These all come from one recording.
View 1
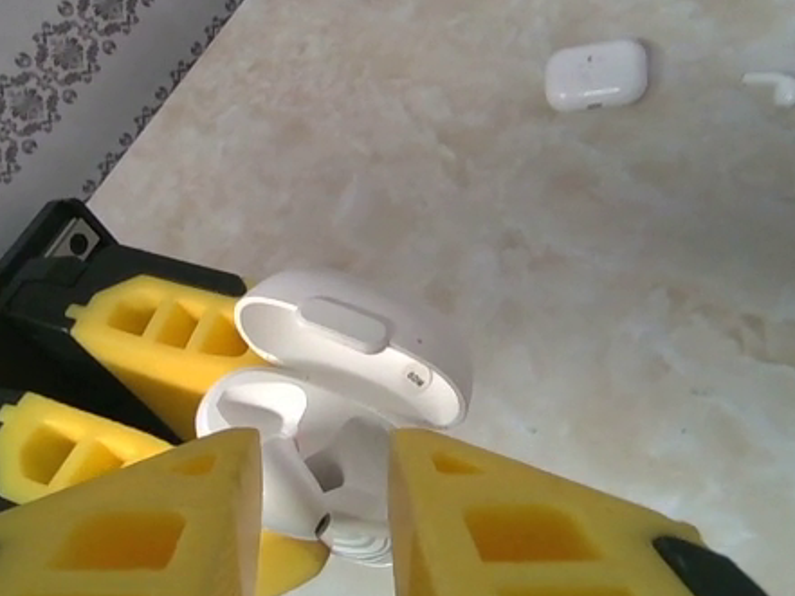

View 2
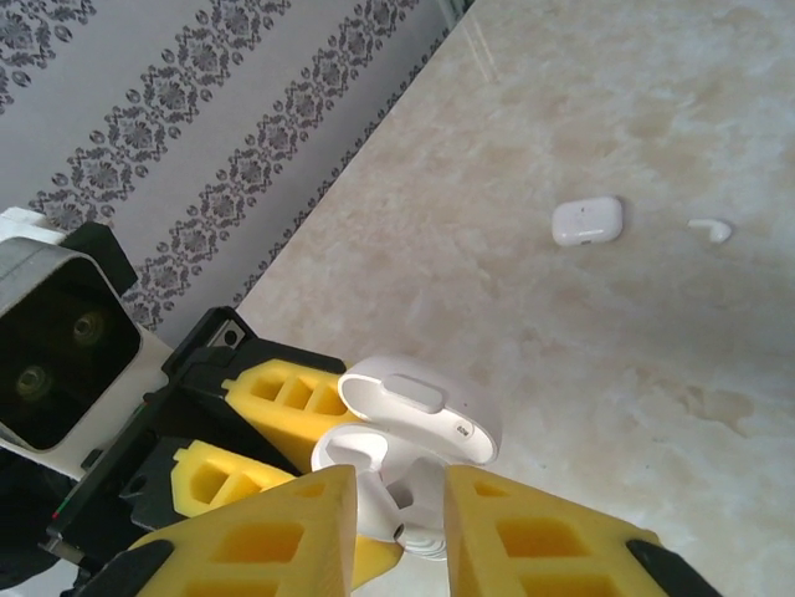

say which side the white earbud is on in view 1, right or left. right
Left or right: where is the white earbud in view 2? right
